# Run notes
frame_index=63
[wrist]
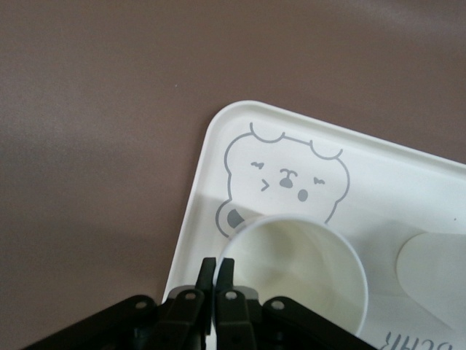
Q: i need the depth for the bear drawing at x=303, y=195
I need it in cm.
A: 22.1
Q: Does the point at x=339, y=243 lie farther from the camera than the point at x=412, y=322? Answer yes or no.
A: no
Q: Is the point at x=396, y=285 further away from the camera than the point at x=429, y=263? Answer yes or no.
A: yes
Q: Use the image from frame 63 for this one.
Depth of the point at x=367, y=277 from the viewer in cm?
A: 22.7
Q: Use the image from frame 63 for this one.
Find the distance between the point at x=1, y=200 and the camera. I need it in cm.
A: 19.7
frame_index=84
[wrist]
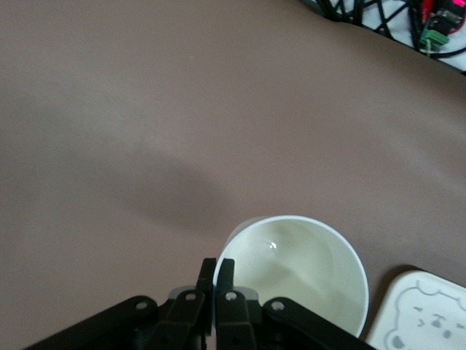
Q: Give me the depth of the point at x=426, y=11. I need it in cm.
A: 31.8
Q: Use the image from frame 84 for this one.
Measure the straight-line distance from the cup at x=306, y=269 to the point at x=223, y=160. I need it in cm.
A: 17.4
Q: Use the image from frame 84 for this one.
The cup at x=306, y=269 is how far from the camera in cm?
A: 18.8
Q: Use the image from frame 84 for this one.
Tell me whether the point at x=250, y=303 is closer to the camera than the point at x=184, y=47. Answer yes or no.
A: yes
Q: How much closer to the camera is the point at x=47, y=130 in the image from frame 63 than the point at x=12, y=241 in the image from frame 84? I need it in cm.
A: 13.1
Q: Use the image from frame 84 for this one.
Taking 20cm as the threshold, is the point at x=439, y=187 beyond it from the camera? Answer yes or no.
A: yes
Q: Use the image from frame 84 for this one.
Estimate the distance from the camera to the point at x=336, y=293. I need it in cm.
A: 16.3
